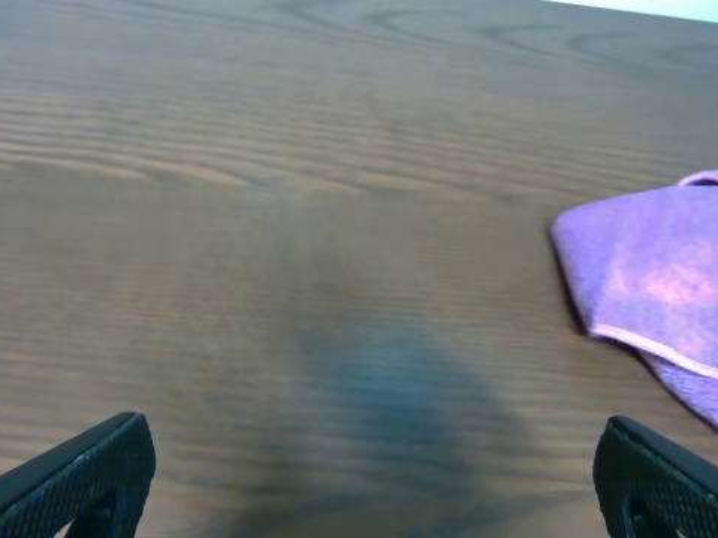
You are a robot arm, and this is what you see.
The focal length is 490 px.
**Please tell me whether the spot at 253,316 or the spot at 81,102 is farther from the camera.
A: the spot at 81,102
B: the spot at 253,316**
A: the spot at 81,102

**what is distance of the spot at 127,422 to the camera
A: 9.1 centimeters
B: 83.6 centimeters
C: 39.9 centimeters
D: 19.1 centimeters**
A: 9.1 centimeters

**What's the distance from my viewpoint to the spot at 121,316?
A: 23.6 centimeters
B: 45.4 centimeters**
A: 23.6 centimeters

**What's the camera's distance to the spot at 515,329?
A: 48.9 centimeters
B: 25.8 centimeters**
B: 25.8 centimeters

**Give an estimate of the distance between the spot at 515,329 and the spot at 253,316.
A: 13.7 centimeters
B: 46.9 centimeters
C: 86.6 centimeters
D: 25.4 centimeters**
A: 13.7 centimeters

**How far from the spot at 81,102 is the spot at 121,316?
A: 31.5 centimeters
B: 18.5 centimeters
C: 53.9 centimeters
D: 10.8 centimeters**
B: 18.5 centimeters

